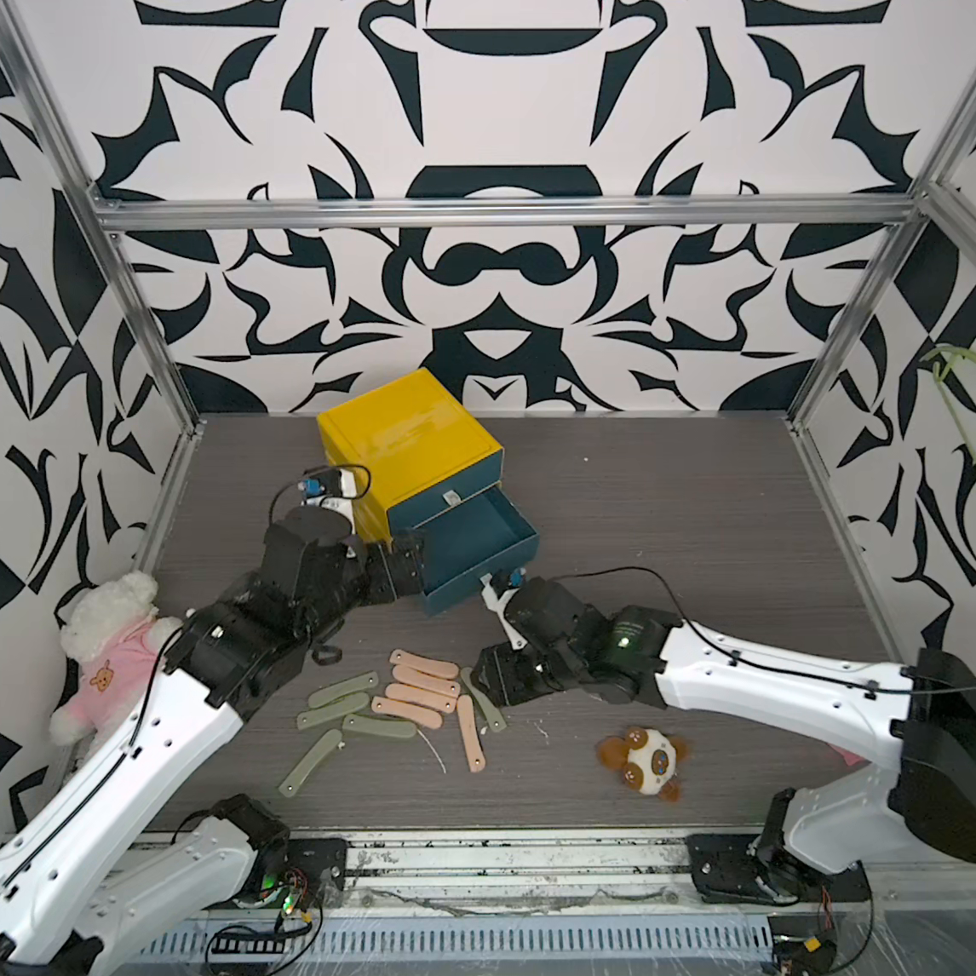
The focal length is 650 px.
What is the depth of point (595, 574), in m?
0.734
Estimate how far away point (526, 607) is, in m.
0.613
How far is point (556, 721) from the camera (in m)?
0.873
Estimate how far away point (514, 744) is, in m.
0.854
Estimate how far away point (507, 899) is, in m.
0.749
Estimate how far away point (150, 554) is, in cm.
109.5
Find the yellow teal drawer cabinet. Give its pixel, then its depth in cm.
(436, 474), 85.5 cm
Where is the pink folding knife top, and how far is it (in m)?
(421, 661), 0.917 m
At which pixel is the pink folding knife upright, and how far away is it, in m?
(473, 748), 0.844 m
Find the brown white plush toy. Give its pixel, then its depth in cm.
(648, 760), 80.7 cm
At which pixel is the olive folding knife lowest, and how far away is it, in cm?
(318, 752), 84.0 cm
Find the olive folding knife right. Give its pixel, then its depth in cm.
(496, 720), 86.5 cm
